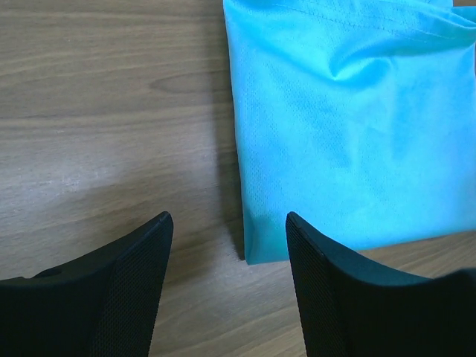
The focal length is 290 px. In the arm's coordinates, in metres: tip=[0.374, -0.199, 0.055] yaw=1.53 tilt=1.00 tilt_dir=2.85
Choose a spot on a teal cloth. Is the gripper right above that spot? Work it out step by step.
Teal cloth: at (354, 92)
Going straight down, the gripper lands at: (208, 216)
Error right in the picture ~ 0.098 m
Error up in the picture ~ 0.085 m
Picture right, in the arm's axes = (cos(yaw), sin(yaw)) = (cos(1.53), sin(1.53)) = (0.041, 0.999)
Picture up, in the arm's axes = (-sin(yaw), cos(yaw)) = (-0.999, 0.041)
Move = error right * picture right + error up * picture up = 0.098 * (0.041, 0.999) + 0.085 * (-0.999, 0.041) = (-0.081, 0.101) m
Target = tip + move = (0.374, -0.199) + (-0.081, 0.101) = (0.293, -0.098) m
Length of the move = sqrt((-0.081)**2 + 0.101**2) = 0.129 m
Lined up (within 0.02 m)? 0.129 >= 0.02, so no
